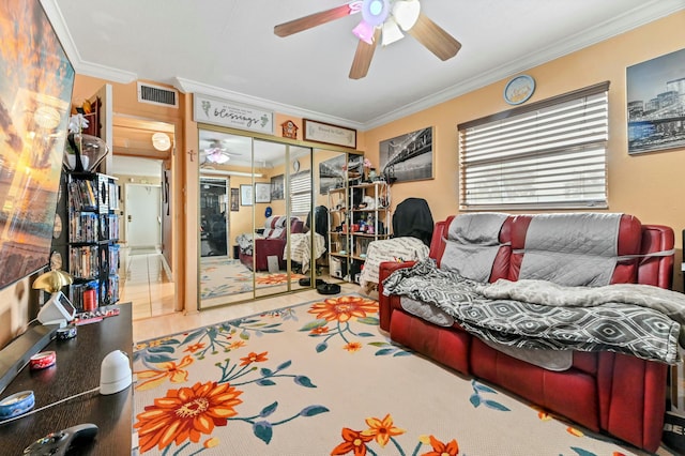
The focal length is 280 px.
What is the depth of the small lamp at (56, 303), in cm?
138.0
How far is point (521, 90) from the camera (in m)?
2.678
